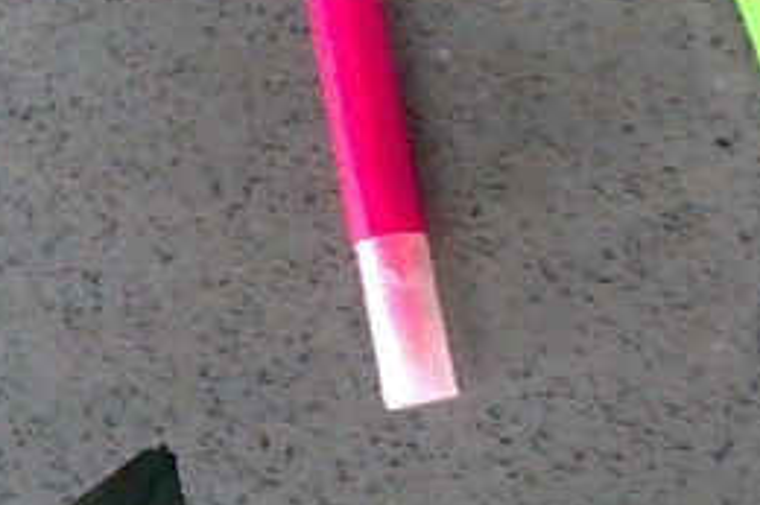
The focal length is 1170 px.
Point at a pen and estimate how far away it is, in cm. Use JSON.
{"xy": [381, 197], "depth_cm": 23.9}
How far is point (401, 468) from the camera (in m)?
0.245
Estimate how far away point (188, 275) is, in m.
0.264
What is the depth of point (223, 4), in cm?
26.9
